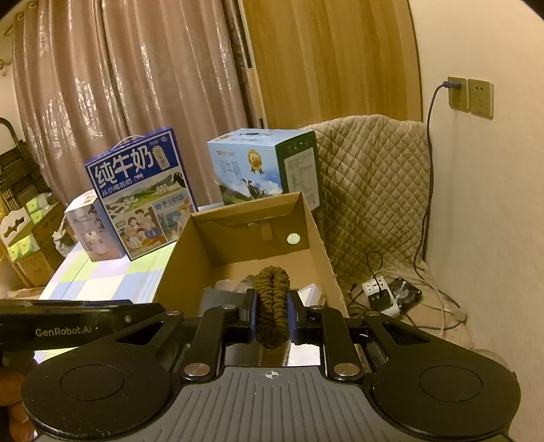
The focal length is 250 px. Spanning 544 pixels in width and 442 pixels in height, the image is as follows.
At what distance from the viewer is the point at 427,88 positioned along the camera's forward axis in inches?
22.32

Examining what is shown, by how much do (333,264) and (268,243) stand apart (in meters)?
0.351

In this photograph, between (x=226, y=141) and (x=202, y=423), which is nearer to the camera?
(x=202, y=423)

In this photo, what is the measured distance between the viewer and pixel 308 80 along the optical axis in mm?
590

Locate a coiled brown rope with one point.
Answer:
(272, 303)

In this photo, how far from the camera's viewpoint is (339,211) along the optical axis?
71.0 cm

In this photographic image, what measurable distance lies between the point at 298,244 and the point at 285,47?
513mm

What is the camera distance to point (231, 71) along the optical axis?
1.175m

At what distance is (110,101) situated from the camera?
1189mm

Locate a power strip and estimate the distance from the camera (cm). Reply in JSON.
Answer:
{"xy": [377, 296], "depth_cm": 63.7}

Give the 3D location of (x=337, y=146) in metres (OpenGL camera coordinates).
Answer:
(0.178, 0.241, -0.649)

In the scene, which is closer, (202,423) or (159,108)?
(202,423)

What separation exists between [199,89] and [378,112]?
1.064 m

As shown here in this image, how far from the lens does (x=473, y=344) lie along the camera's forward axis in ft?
1.697

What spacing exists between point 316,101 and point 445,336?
2.470ft

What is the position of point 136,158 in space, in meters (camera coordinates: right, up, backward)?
(-0.301, 0.172, -0.496)

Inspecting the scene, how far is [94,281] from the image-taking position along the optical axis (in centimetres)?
54.7

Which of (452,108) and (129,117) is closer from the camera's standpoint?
(452,108)

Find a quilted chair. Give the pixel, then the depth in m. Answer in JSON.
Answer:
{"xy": [374, 190], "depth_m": 0.702}

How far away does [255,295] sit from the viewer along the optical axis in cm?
11.8
